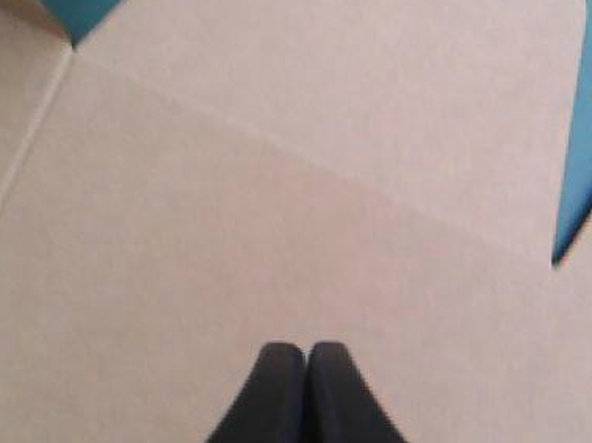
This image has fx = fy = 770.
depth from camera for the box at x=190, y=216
about 27.1 cm

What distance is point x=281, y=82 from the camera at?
about 26.7 cm

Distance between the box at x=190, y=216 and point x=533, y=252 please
about 12.0 cm

